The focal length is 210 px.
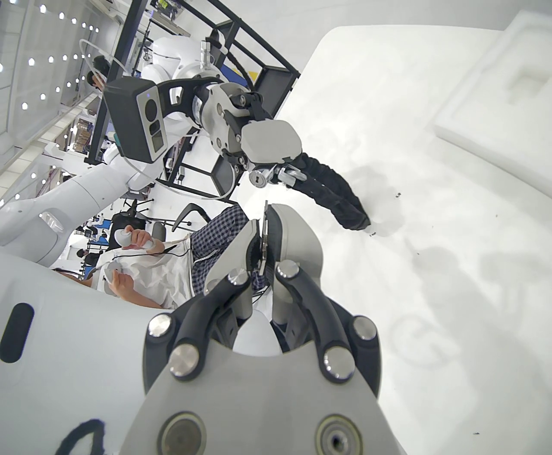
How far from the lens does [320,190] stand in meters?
0.204

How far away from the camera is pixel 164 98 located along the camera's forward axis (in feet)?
0.719

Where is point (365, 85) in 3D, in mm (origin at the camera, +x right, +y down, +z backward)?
(225, -306, -442)

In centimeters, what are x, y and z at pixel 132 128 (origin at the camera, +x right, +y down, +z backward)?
(-11.7, -8.2, -17.7)

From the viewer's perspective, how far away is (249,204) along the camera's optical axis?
2.259 feet

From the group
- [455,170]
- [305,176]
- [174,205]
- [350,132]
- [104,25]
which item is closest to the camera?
[305,176]

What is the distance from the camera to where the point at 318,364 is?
5.8cm

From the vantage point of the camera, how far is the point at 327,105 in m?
0.518

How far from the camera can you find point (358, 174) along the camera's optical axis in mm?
419

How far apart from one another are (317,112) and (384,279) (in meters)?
0.441

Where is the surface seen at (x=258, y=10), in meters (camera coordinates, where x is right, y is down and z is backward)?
(-0.089, -2.728, -2.477)

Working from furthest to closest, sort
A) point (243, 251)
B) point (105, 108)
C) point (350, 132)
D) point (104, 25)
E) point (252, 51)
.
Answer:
point (104, 25) > point (252, 51) > point (105, 108) > point (350, 132) > point (243, 251)

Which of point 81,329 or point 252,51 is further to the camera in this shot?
point 252,51

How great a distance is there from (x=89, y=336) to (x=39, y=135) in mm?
6687

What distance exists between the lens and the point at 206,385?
0.177 ft

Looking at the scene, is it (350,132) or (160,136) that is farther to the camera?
(350,132)

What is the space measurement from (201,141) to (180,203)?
96.4 centimetres

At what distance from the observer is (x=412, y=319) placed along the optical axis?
0.999 ft

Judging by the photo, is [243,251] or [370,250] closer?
[243,251]

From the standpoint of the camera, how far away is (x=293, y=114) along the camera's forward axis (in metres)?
0.611

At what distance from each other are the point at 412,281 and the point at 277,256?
323 mm

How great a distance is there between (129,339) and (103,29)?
728.9 cm

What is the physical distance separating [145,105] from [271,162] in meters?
0.116
